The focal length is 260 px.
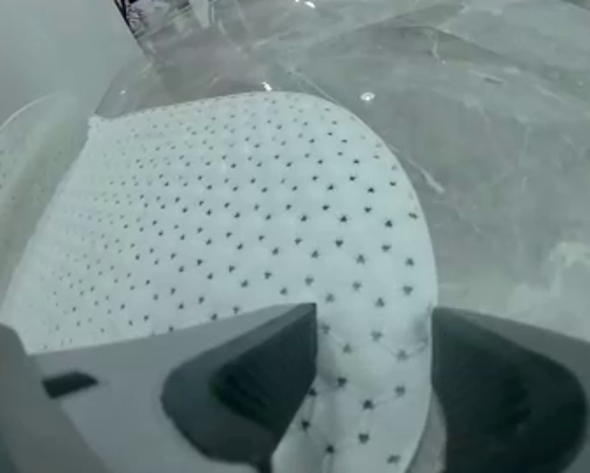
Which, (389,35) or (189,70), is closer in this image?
(389,35)

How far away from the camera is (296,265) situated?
134 millimetres

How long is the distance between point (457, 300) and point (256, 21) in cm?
56.5

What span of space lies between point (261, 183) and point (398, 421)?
0.145 meters

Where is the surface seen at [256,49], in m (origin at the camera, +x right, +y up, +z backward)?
(-0.068, 0.253, -0.322)

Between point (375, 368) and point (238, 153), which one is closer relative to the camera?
point (375, 368)

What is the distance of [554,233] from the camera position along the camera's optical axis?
0.288ft

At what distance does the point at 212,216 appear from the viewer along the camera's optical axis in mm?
173

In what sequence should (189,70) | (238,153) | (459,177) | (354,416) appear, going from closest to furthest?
(354,416) → (459,177) → (238,153) → (189,70)

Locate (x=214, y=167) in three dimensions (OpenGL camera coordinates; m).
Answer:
(-0.062, 0.049, -0.199)

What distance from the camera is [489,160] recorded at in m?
0.119

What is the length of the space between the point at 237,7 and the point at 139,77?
1.180 feet

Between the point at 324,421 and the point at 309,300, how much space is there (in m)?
0.051

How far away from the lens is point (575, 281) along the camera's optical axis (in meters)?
0.076

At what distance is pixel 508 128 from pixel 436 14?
252mm

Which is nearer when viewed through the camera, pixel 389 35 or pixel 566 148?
pixel 566 148

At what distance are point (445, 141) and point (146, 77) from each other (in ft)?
1.791

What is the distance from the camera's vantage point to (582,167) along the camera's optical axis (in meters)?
0.090

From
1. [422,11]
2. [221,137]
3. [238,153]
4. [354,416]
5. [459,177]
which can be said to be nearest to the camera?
[354,416]

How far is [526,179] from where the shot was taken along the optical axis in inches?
4.12

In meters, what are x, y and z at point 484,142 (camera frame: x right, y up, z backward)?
(0.113, 0.055, -0.125)

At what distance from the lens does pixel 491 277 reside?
0.096m

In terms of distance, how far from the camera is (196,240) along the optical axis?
168mm
